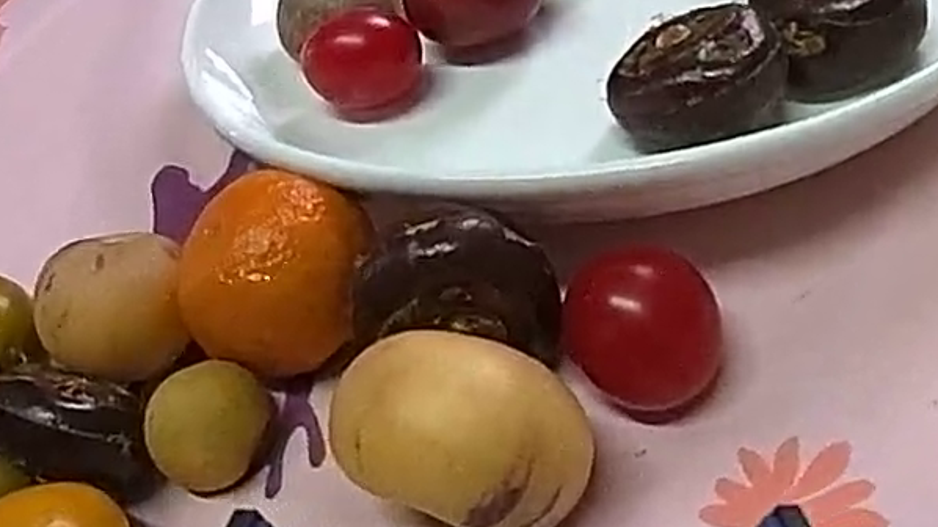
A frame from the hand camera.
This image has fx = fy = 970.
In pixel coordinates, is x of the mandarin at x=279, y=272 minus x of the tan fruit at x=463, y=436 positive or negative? negative
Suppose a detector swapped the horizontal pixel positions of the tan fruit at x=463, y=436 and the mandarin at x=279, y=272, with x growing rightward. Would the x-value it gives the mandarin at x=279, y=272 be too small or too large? too large
